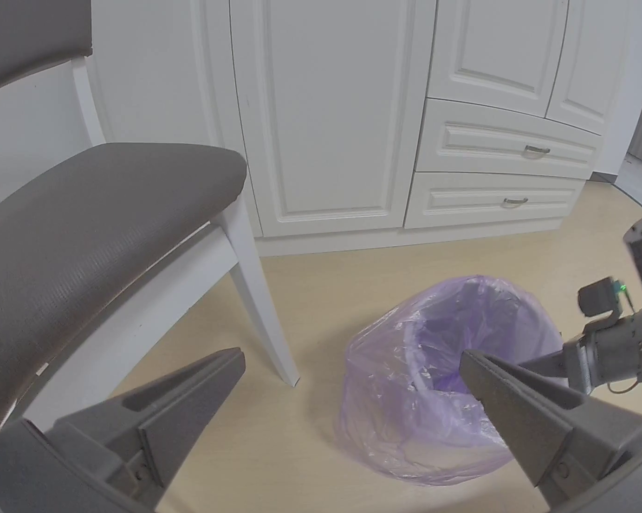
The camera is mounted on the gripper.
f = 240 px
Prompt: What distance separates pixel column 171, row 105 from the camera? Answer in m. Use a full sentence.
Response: From where the picture was taken, pixel column 171, row 105 is about 0.408 m away.

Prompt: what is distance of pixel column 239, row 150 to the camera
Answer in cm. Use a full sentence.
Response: From the lens, pixel column 239, row 150 is about 49.3 cm away.

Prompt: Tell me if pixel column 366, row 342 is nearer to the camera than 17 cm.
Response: no

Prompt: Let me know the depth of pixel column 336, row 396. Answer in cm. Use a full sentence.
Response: Pixel column 336, row 396 lies at roughly 43.3 cm from the camera.

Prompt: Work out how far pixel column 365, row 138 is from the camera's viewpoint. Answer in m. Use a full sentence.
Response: From the viewpoint of this photo, pixel column 365, row 138 is 0.492 m away.

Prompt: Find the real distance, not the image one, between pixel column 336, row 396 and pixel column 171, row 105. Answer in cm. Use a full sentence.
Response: The actual distance between pixel column 336, row 396 and pixel column 171, row 105 is close to 67.6 cm.

